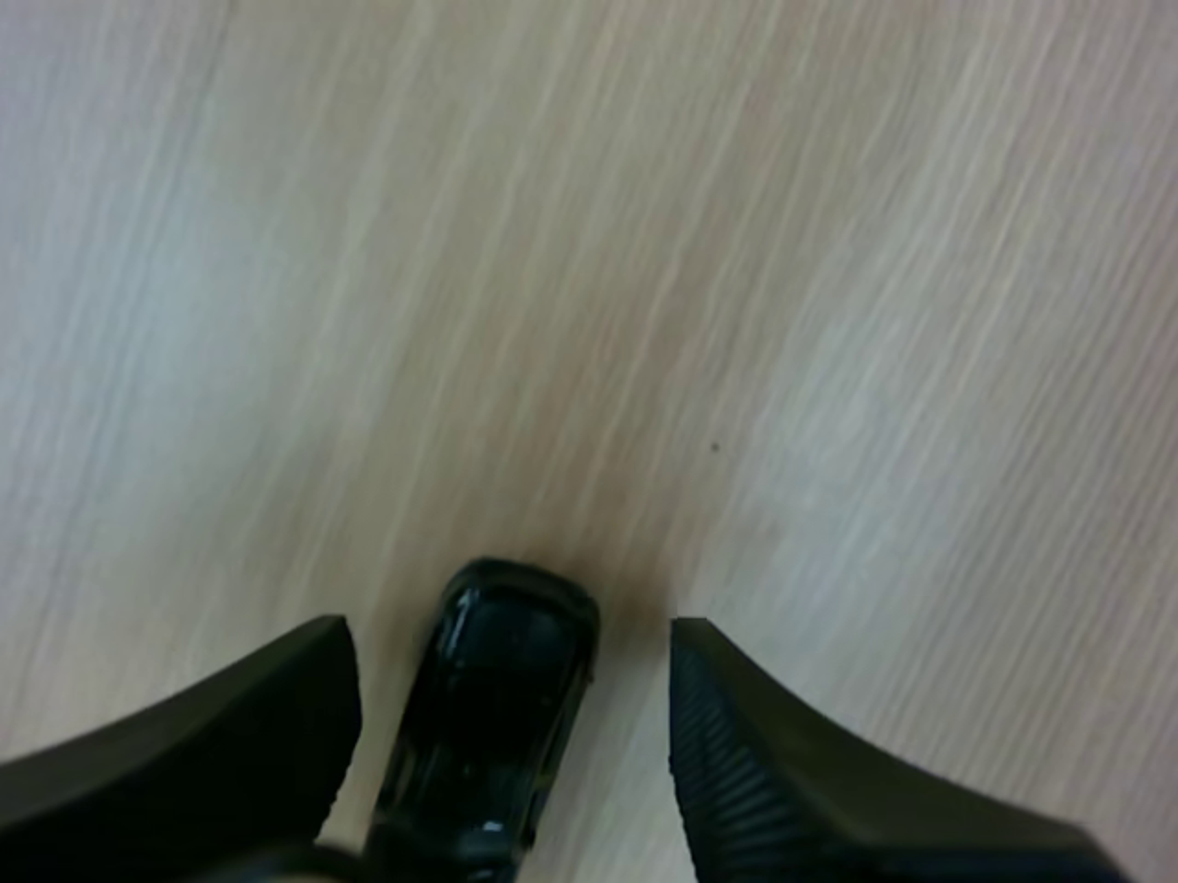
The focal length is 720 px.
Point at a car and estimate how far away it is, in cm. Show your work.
Position in the image: (492, 709)
Edges: (408, 707), (560, 761)
Span in the image = √((560 − 408)² + (761 − 707)²) = 161 px
Actual span ≈ 2.7 cm
Distance from the camera = focal length × actual span / span in the image = 720 × 2.7 / 161 = 12.1 cm
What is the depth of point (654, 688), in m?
0.136
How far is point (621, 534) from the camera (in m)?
0.131
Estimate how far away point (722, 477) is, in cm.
13.0
